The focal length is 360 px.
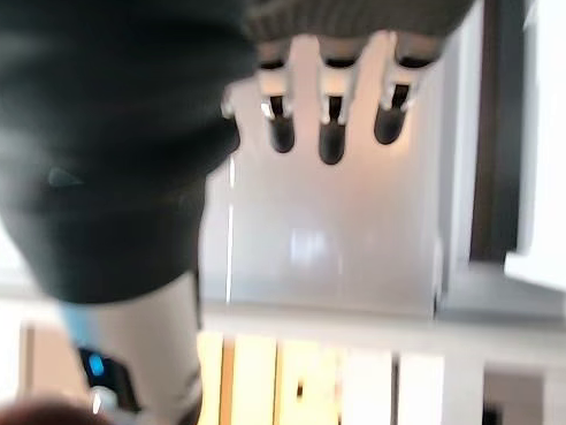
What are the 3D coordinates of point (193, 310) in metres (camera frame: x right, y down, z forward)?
(-0.021, 0.023, 0.084)

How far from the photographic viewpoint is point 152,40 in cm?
4.7

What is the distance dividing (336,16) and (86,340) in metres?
0.083

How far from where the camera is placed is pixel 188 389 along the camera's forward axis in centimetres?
9.1

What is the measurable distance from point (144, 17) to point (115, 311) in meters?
0.055

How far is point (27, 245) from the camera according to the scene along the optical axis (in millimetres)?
64

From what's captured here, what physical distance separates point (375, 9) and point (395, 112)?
9.2cm

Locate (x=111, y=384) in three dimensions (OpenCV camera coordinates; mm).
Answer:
(-41, 41, 85)

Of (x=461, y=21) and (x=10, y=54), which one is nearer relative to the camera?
(x=10, y=54)

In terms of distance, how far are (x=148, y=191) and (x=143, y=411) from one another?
0.062 metres

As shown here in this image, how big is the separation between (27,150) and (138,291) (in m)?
0.033

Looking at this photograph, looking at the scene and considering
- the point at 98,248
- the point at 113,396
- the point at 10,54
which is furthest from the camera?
the point at 113,396

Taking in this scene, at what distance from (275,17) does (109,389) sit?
0.090m

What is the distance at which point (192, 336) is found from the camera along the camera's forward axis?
0.283ft

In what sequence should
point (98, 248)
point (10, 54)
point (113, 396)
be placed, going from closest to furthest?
point (10, 54) < point (98, 248) < point (113, 396)

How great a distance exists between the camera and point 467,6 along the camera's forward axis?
73mm

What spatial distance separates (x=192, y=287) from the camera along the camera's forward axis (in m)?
0.081

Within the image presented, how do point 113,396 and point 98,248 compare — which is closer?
point 98,248

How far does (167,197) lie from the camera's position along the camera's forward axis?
0.205ft

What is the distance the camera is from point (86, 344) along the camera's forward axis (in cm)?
7.8

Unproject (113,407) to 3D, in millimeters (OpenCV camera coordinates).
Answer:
(-44, 50, 90)

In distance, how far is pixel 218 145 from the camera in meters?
0.062

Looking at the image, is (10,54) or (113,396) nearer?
(10,54)
